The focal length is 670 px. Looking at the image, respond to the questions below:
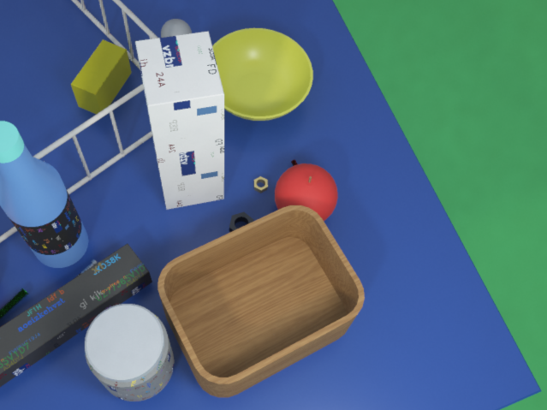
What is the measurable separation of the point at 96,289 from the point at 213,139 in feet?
0.659

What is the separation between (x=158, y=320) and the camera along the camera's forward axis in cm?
64.2

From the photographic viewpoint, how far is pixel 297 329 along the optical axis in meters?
0.735

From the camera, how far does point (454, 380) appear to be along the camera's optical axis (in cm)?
72.5

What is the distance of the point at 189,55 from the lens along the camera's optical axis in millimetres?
619

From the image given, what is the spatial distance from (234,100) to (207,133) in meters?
0.208

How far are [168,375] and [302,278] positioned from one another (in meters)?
0.183

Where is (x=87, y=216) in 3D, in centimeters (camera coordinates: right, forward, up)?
(-21.3, 77.8, -1.4)

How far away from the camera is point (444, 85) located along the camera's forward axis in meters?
2.010

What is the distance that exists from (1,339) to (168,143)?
258mm

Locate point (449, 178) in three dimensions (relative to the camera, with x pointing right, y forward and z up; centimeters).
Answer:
(49.4, 187.4, 7.4)

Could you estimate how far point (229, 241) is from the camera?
70.2cm

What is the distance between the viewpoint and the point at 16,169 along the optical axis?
1.893ft

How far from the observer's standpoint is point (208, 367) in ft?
2.333

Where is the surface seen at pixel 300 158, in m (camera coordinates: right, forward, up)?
(0.034, 0.830, 0.057)

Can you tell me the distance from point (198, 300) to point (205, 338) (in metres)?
0.043

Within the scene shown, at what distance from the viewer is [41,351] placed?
690 mm

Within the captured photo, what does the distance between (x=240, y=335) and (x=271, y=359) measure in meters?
0.090
